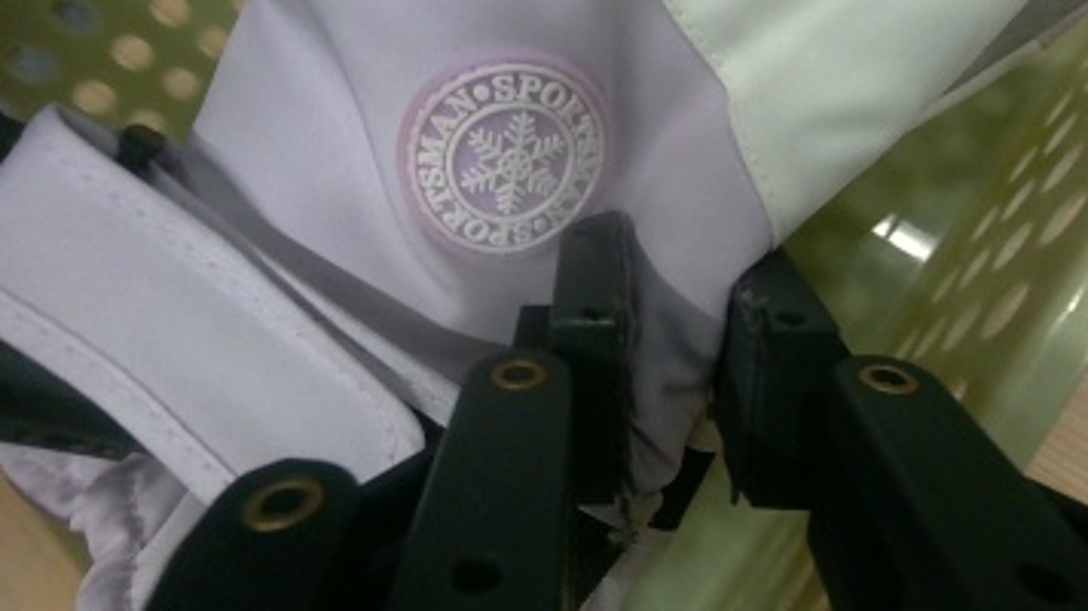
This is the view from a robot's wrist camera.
Looking at the round snowflake badge seen at (505, 157), how wide is it? Measure in inches. Leave out the unit. 1.0
What's the camera depth reading for the round snowflake badge seen at (505, 157)? Measure in inches. Leave out the unit. 3.5
